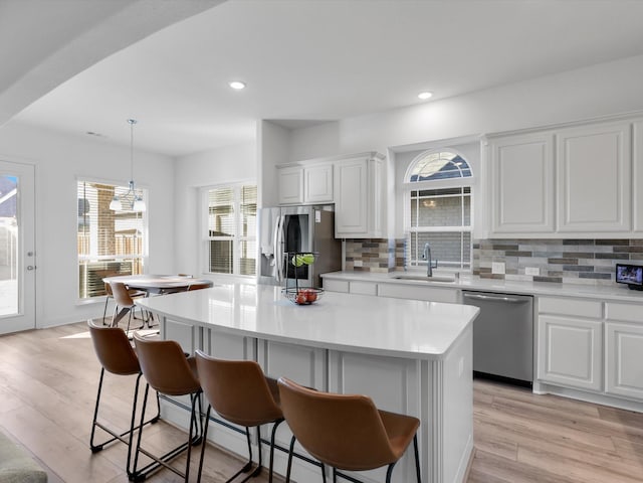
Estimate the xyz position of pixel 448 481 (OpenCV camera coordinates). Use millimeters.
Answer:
(587, 1107, 1643)

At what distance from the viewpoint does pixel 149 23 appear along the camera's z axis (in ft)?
4.56

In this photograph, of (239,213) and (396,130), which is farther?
(239,213)

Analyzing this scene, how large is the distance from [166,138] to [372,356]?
16.9ft

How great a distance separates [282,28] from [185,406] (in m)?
2.76

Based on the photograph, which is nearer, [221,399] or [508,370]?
[221,399]

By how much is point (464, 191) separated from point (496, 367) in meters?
1.92

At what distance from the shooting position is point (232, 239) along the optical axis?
20.6 feet

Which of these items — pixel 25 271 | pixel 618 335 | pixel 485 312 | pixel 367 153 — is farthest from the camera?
pixel 25 271

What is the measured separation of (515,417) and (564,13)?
2.88 meters

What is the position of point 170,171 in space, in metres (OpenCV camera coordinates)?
(-2.87, -1.32, 6.74)

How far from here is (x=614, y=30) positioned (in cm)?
266

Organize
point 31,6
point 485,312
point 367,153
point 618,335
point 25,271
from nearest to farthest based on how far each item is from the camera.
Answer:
1. point 31,6
2. point 618,335
3. point 485,312
4. point 367,153
5. point 25,271

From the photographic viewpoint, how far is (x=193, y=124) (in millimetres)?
4820

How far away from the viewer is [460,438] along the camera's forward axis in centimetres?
187

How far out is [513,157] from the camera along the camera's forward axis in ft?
10.8

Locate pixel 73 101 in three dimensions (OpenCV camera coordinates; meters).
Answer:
(-2.78, -1.57, 4.00)

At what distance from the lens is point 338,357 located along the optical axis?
5.53 ft

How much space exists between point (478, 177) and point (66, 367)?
4.75 m

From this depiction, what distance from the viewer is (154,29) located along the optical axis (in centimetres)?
144

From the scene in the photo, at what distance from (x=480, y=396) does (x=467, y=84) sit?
292cm

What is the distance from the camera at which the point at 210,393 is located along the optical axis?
1.59m

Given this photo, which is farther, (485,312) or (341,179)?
(341,179)
